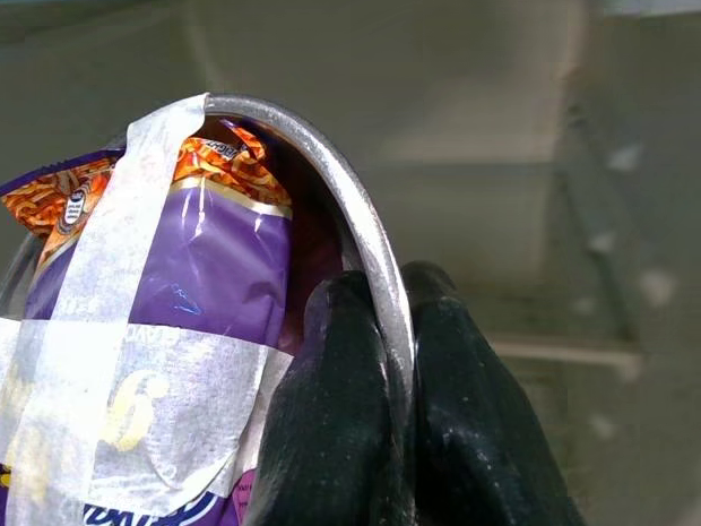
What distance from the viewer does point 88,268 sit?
0.108 meters

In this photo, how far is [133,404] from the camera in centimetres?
9.3

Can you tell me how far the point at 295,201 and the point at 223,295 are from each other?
33 millimetres

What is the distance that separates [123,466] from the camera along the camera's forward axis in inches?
3.59

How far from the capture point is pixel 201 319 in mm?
97

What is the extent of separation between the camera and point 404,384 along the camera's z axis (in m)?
0.069

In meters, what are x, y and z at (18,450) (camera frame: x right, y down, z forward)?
(-0.073, 0.041, 0.102)

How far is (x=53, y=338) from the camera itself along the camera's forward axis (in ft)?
0.349

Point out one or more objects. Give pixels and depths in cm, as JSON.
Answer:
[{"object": "packet", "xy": [202, 263], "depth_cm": 10.0}]

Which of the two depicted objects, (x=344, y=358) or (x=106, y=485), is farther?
(x=106, y=485)

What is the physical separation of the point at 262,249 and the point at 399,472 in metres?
0.059

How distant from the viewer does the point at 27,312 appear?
12.5 centimetres

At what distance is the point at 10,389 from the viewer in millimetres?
115

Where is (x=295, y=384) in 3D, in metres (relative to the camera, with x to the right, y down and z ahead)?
(-0.008, 0.018, 0.067)

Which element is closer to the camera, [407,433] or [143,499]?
[407,433]

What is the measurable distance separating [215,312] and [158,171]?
0.039m

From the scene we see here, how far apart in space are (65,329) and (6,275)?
73 mm
